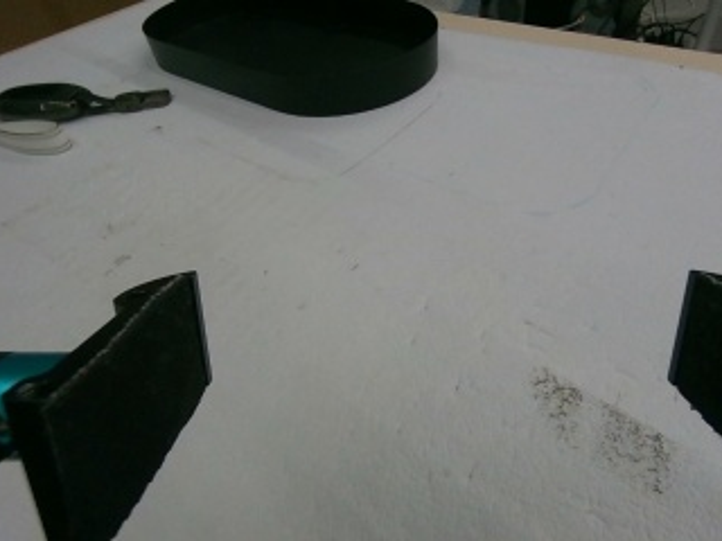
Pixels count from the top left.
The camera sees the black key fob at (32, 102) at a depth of 15in.
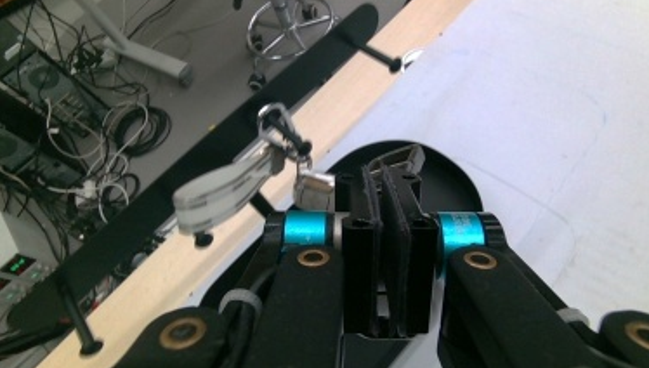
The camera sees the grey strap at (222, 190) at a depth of 7in.
